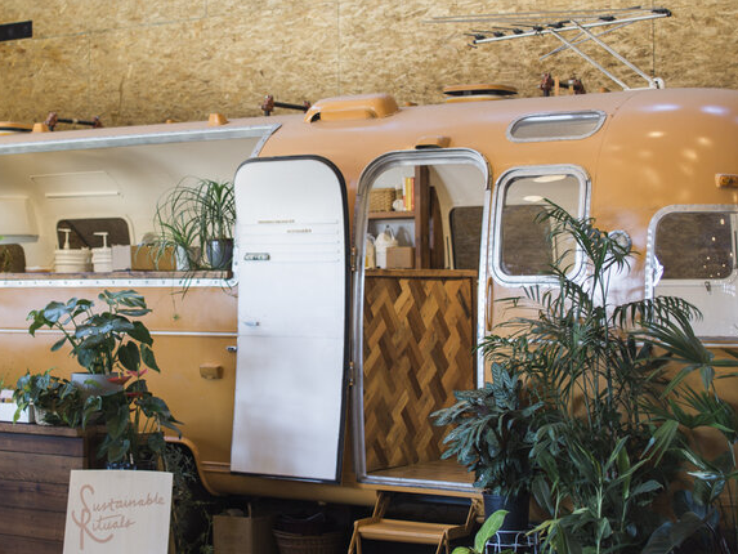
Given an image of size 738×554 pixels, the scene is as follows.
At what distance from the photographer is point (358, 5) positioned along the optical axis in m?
10.3

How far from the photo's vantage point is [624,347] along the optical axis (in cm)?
618

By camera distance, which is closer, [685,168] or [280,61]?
[685,168]

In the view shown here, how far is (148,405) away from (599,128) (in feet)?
9.27

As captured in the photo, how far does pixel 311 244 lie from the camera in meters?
7.27

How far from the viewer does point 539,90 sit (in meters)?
9.61

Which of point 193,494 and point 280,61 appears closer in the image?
point 193,494

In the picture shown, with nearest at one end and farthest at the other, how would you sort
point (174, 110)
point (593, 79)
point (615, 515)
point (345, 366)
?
point (615, 515) → point (345, 366) → point (593, 79) → point (174, 110)

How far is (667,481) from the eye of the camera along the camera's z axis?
6.15 metres

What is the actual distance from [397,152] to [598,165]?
1.19 meters

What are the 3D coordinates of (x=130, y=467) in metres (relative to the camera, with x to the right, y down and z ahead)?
(-1.24, 0.99, 6.54)

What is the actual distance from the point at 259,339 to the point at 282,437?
1.92ft

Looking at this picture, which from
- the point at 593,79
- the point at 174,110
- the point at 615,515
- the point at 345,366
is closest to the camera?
the point at 615,515

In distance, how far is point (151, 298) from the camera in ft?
25.8

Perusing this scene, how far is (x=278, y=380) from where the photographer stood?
7.27 meters

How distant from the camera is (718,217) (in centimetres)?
650

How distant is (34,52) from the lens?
460 inches

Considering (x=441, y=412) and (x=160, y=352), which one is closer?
(x=441, y=412)

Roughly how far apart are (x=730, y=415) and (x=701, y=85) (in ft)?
12.2

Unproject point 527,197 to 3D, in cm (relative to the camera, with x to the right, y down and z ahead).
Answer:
(88, -44, 709)

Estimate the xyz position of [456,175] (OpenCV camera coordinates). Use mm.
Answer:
(559, -649, 8153)

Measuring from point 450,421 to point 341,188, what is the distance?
1.52m

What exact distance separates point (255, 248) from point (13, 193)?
121 inches
